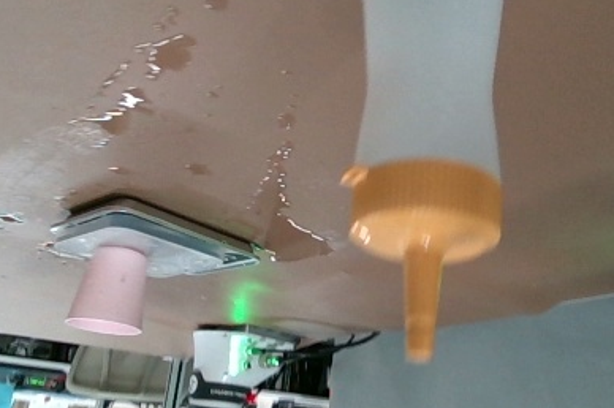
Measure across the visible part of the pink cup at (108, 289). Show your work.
Actual span ~ 6.3 cm
Edge pixels: (80, 286), (143, 293)
Apparent span = sqrt((143 - 80)**2 + (293 - 286)**2) = 63 px
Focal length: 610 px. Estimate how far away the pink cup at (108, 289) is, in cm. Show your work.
Depth = focal length * actual span / apparent span = 610 * 6.3 / 63 = 61.0 cm
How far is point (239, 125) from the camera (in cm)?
47.8
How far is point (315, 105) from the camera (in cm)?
44.3
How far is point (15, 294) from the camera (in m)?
1.159
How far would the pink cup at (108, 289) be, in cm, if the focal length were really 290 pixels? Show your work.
Depth = focal length * actual span / apparent span = 290 * 6.3 / 63 = 29.0 cm
